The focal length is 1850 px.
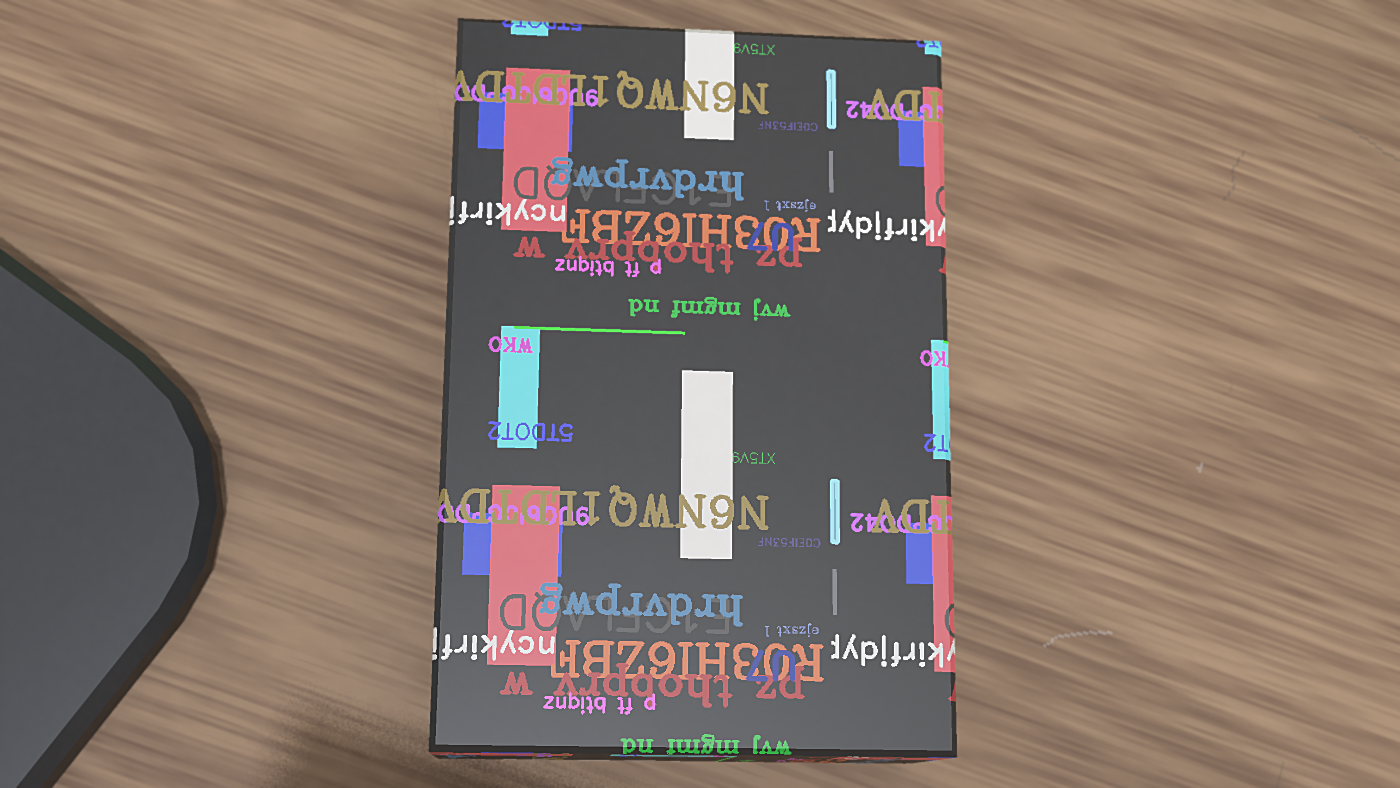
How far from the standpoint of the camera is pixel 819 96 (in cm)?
24.3

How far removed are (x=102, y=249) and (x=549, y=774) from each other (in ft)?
0.32

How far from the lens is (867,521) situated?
0.23 meters

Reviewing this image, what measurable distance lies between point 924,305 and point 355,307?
0.265 ft

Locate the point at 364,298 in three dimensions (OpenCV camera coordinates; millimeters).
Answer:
(-47, -14, 262)

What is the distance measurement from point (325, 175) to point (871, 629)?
0.10 metres

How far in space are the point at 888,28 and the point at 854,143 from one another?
0.04m

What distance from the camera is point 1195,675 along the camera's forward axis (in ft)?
0.86

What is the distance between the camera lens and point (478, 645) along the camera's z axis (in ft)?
0.73

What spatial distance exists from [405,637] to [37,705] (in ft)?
0.16

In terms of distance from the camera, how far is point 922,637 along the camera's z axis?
22.9cm

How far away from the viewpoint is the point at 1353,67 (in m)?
0.28

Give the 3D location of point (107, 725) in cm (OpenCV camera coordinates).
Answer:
(-7.9, 4.4, 24.5)

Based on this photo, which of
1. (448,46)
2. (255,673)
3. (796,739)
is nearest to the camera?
(796,739)

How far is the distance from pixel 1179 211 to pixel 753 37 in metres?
0.07

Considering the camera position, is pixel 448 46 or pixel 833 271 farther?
pixel 448 46

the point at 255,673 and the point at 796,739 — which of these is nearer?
the point at 796,739

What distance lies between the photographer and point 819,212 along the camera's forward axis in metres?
0.24

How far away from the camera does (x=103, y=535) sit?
241mm

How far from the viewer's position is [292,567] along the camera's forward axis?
0.25 metres

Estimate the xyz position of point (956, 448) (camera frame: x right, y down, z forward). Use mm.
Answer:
(37, 8, 265)

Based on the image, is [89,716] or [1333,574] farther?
[1333,574]

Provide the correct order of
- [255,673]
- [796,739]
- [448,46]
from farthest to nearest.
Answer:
[448,46]
[255,673]
[796,739]
